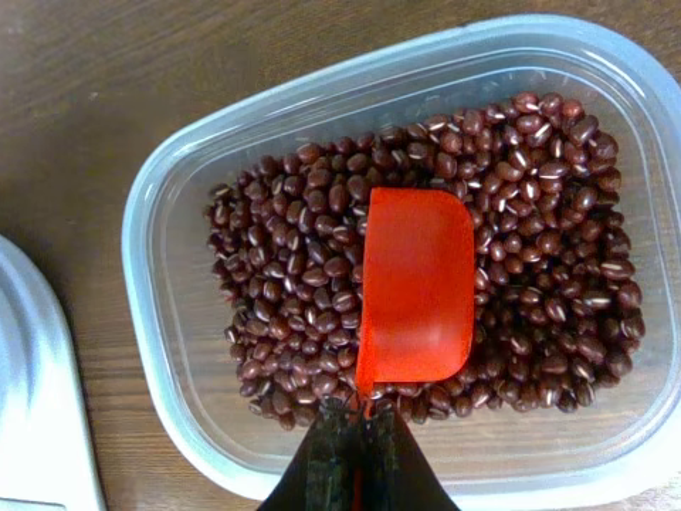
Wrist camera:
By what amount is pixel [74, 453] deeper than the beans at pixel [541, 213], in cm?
Something like 13.4 centimetres.

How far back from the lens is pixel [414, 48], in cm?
Roughly 11.3 centimetres.

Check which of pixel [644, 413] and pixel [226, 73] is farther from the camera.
Pixel [226, 73] is further.

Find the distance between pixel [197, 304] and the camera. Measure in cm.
16.2 centimetres.

